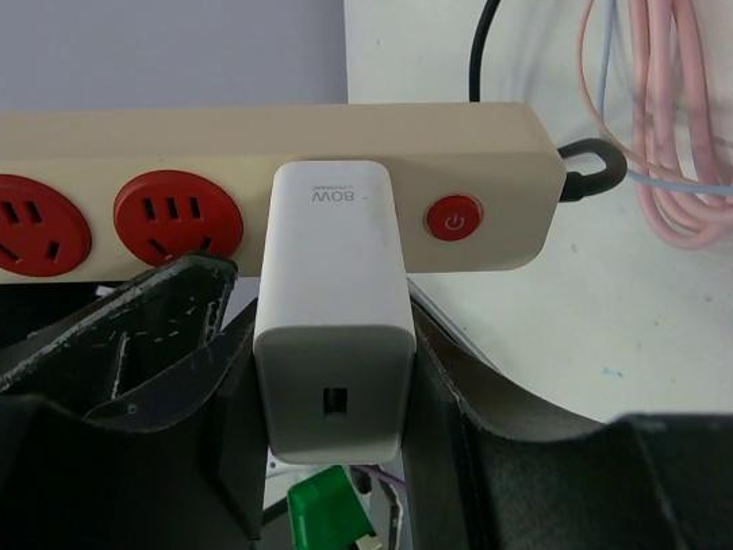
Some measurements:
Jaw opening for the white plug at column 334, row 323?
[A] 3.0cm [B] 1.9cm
[A] 3.0cm
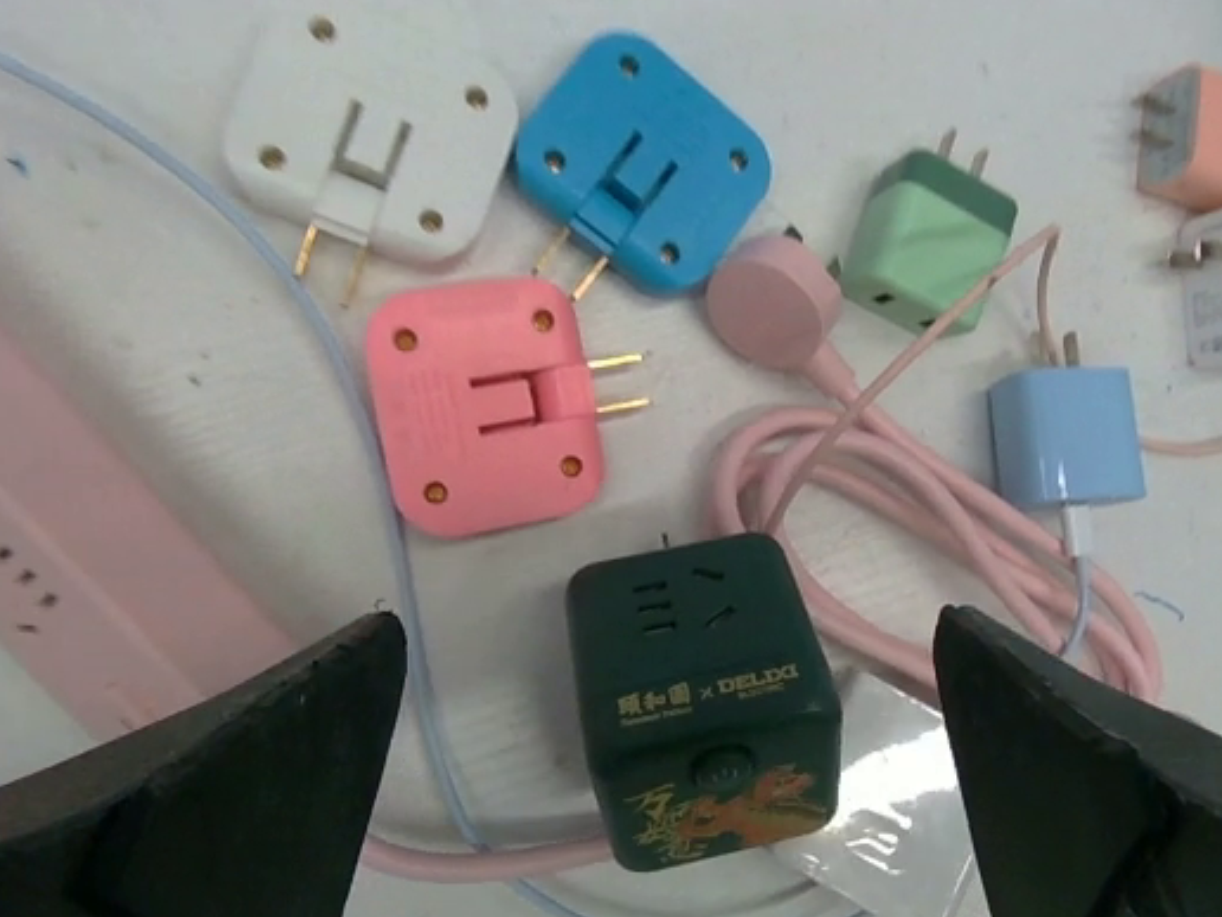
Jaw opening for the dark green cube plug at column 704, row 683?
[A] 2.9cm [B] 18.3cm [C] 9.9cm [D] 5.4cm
[D] 5.4cm
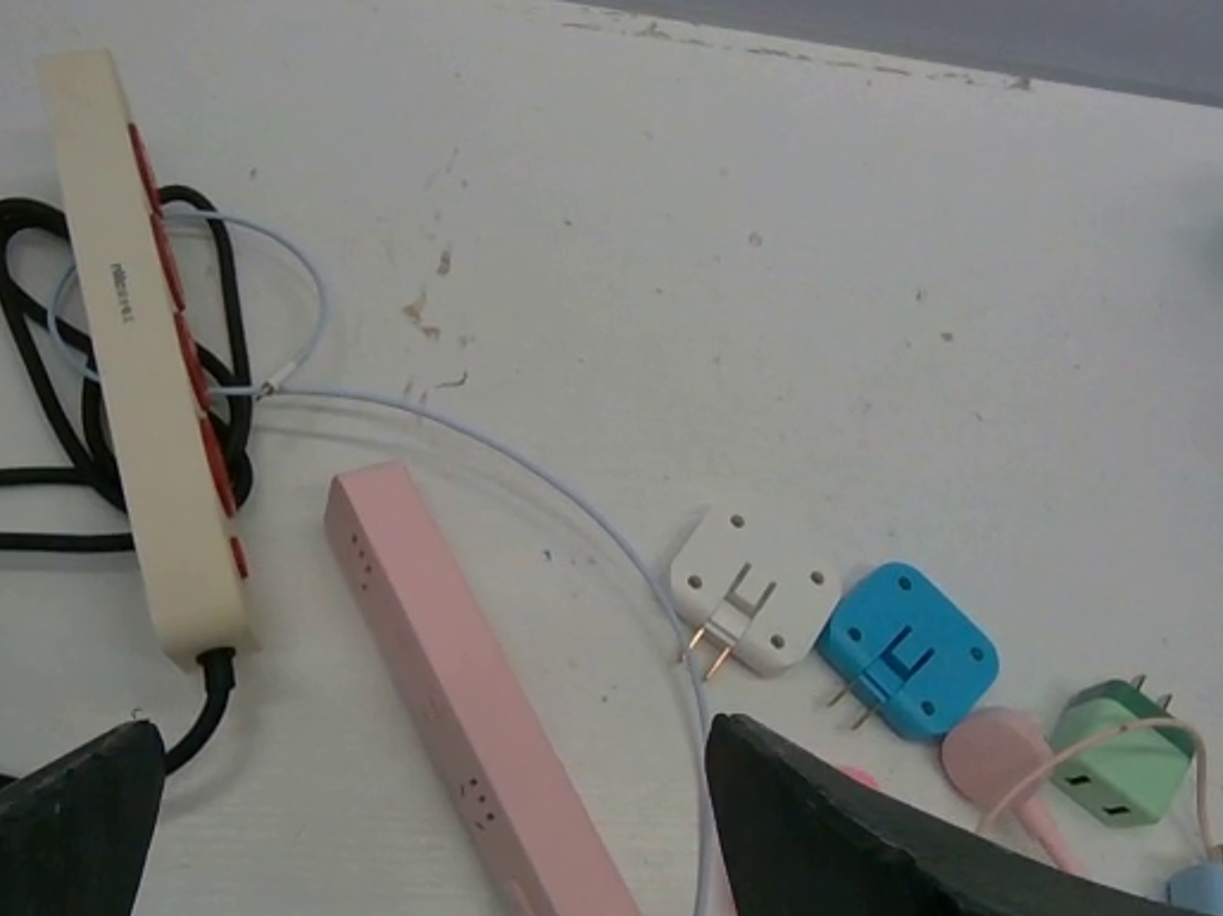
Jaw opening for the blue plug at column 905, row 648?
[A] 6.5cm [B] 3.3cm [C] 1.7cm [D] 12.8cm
[A] 6.5cm
